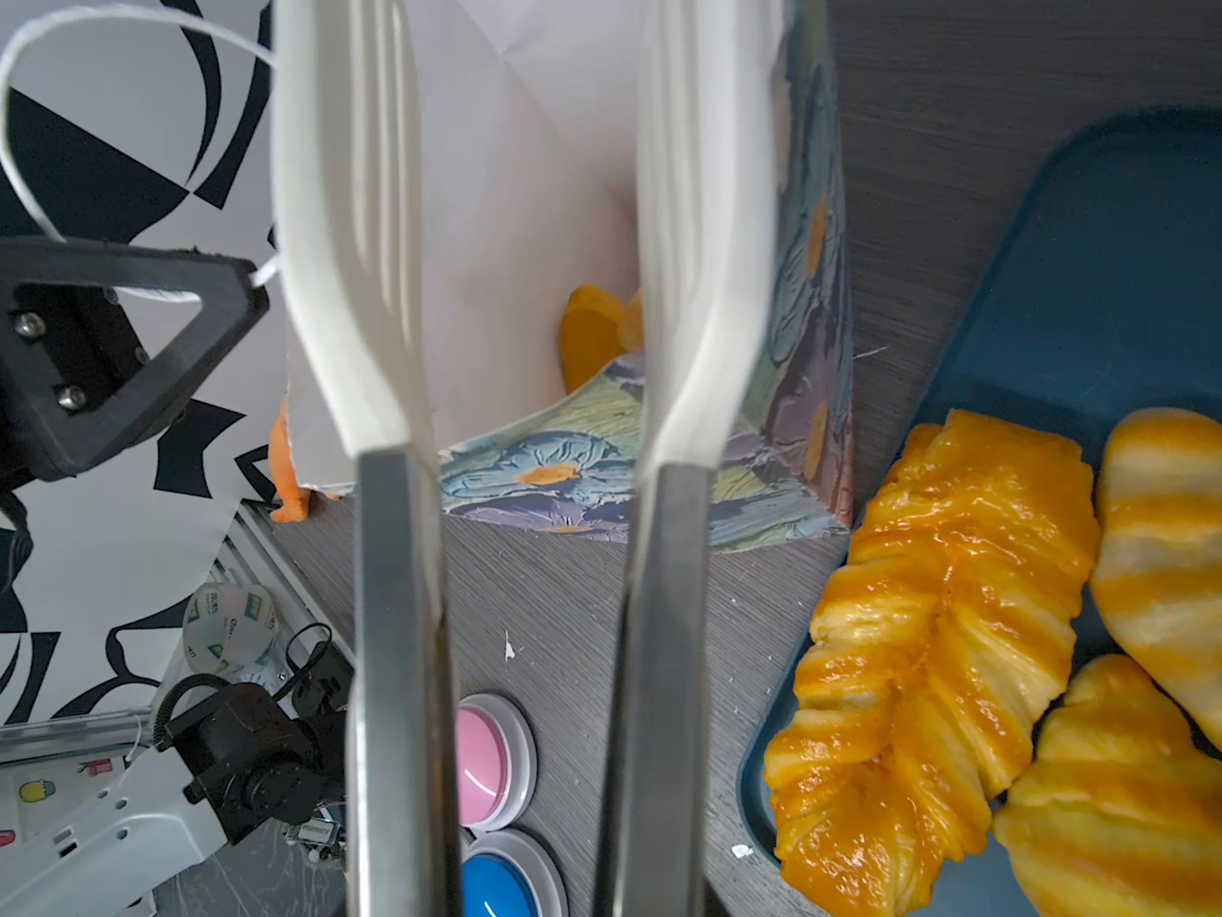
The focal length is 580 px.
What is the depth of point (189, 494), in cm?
62.3
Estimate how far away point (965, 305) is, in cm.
28.7
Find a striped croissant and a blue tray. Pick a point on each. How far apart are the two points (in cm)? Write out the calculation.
Striped croissant: pixel (933, 670), depth: about 26.0 cm
Blue tray: pixel (1191, 279), depth: about 24.8 cm
Offset across the image: about 19.0 cm
Depth offset = 26.0 - 24.8 = 1.2 cm
Straight-line distance = sqrt(offset across the image^2 + depth offset^2) = sqrt(19.0^2 + 1.2^2) = 19.0 cm
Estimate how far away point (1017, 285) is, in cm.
28.2
